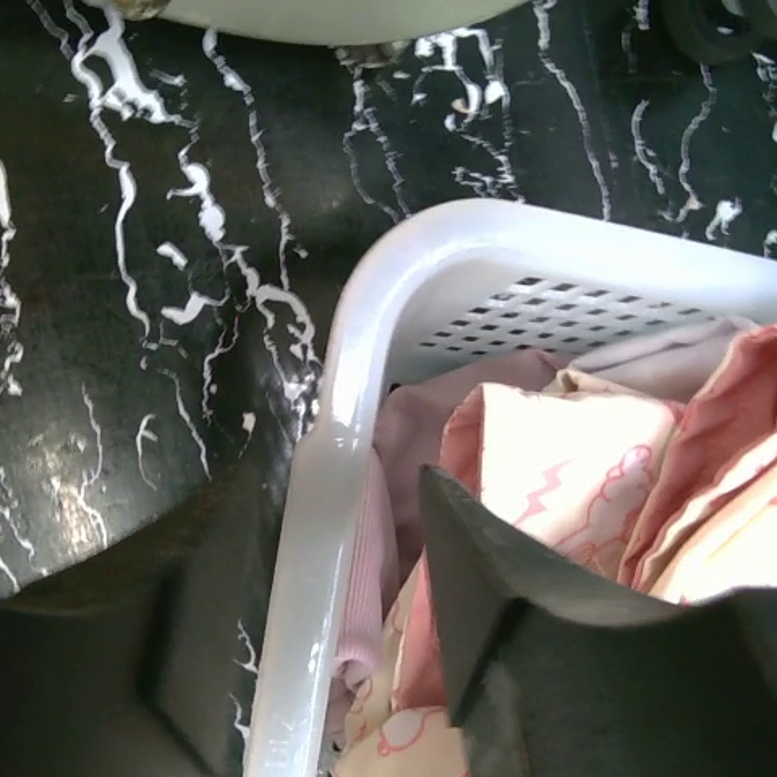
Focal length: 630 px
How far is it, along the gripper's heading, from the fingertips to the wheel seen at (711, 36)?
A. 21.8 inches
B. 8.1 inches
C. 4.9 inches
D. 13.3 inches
B.
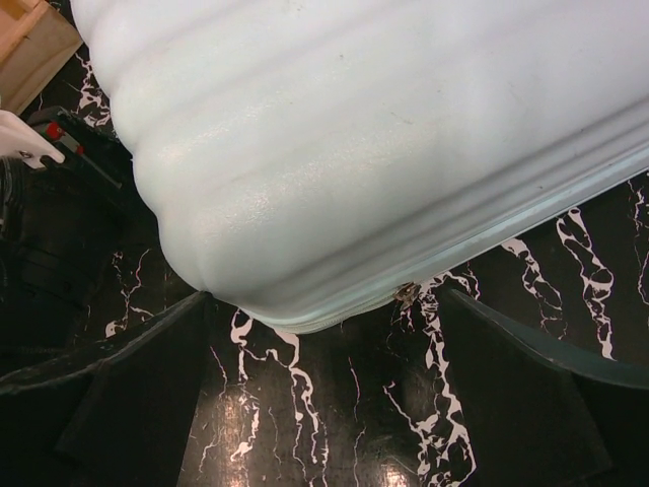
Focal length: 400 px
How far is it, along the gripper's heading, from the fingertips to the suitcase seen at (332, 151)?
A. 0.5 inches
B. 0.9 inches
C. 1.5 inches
B.
